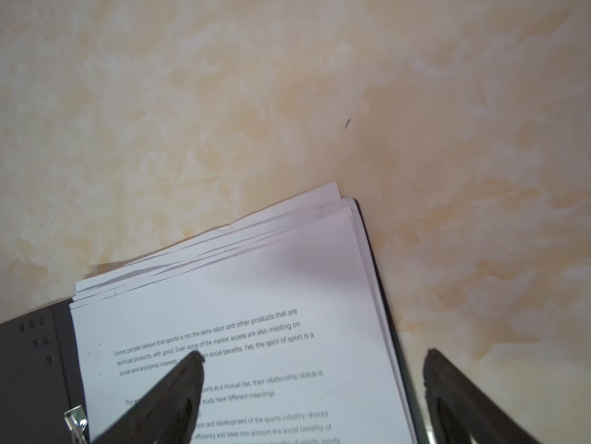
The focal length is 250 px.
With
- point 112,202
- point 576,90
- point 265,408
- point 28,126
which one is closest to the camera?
point 576,90

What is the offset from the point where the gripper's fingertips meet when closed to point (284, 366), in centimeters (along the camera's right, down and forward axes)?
(-1.1, 2.4, 4.3)

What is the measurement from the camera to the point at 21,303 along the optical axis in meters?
0.232

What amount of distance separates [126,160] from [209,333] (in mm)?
130

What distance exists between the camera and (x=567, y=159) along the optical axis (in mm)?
96

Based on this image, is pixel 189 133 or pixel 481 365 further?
pixel 189 133

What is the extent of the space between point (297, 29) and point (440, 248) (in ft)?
0.442

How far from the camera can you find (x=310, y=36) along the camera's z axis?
0.138m

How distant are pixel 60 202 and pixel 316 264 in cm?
22.0

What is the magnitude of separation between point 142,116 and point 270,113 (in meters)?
0.101

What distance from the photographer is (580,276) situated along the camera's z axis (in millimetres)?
94

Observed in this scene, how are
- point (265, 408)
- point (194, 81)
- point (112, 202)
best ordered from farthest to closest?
point (112, 202) → point (194, 81) → point (265, 408)

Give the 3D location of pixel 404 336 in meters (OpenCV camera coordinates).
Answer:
(0.054, 0.053, 0.119)

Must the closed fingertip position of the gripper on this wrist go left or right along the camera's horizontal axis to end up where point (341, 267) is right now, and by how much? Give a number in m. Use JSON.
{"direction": "right", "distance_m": 0.019}

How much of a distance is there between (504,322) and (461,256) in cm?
3.2

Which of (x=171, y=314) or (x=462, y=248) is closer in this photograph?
(x=462, y=248)

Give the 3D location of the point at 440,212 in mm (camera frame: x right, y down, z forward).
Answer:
(69, -4, 113)

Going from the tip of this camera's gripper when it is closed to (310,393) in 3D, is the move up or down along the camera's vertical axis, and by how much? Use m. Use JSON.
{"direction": "down", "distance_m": 0.035}

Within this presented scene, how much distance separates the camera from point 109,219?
19.4cm

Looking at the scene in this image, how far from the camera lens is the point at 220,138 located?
15.9 centimetres

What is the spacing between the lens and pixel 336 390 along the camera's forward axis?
12.8 cm

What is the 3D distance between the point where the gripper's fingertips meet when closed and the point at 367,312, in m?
0.044

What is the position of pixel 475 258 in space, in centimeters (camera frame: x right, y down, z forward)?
(8.2, 1.6, 10.8)

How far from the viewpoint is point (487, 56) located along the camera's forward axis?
4.20 inches

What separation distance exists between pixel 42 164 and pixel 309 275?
247 mm

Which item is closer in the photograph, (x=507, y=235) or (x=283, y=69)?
(x=507, y=235)

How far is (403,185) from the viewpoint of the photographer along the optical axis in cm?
11.9
